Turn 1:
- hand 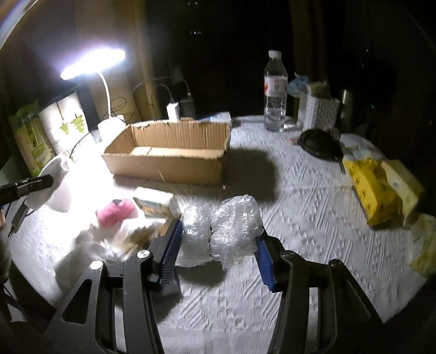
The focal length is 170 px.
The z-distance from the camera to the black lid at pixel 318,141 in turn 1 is 0.318 metres.
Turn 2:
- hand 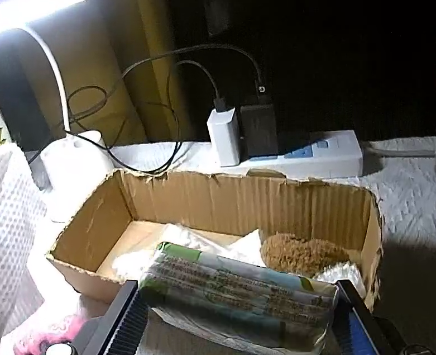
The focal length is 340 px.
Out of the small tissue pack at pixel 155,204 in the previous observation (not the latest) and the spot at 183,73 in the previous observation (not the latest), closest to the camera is the small tissue pack at pixel 155,204 in the previous observation (not the latest).
